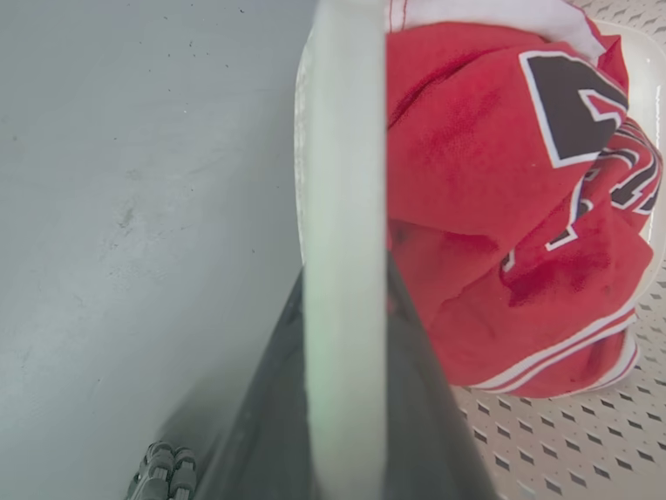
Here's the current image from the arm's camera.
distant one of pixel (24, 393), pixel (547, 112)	pixel (24, 393)
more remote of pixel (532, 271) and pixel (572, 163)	pixel (532, 271)
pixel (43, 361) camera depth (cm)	42
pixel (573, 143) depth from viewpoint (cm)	16
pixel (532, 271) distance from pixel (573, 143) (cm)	6
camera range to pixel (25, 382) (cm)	42
